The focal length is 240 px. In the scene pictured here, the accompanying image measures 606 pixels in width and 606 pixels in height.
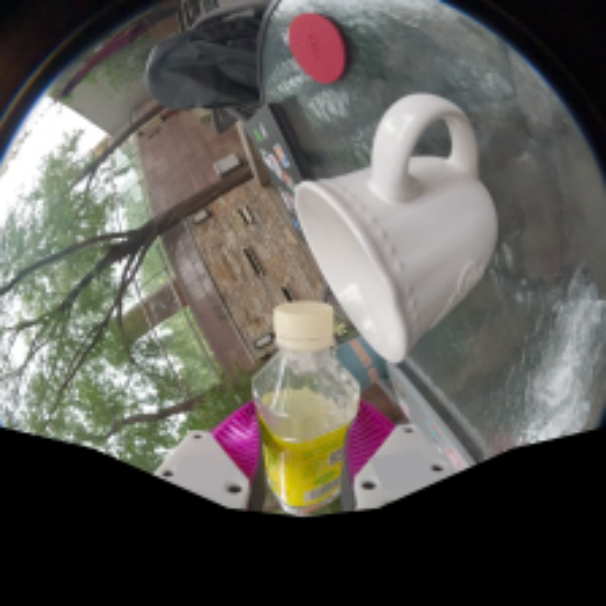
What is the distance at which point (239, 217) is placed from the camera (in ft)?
11.821

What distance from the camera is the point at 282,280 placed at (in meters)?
3.661

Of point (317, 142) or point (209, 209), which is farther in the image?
point (209, 209)

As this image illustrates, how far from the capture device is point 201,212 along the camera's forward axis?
11.643ft

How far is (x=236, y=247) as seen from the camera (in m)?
3.608

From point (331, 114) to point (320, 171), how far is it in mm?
120

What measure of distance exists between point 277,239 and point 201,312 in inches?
67.12

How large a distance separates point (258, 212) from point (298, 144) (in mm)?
3613

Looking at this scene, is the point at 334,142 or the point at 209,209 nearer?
the point at 334,142

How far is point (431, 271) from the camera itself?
0.073 m

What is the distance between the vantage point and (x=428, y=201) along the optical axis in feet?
0.238

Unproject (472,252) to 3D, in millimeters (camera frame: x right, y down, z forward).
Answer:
(70, -20, 79)

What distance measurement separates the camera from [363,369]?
525mm

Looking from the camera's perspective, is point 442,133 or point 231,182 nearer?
point 442,133

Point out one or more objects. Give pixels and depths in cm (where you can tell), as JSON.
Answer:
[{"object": "white mug", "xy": [404, 228], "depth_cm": 7.0}, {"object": "red round lid", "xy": [317, 44]}, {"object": "table", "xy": [531, 285]}]

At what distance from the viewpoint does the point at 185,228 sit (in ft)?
11.654

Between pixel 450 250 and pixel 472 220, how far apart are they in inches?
0.90

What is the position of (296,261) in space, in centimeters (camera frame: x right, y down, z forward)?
(-12.9, -63.4, 365.9)
